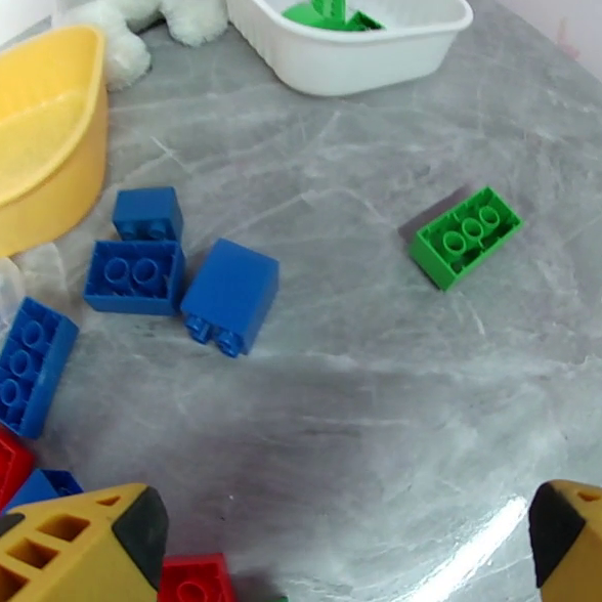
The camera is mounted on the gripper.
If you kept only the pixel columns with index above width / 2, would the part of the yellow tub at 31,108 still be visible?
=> No
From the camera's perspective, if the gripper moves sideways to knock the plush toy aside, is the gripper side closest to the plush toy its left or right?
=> Left
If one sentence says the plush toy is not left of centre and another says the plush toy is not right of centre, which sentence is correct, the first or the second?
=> The second
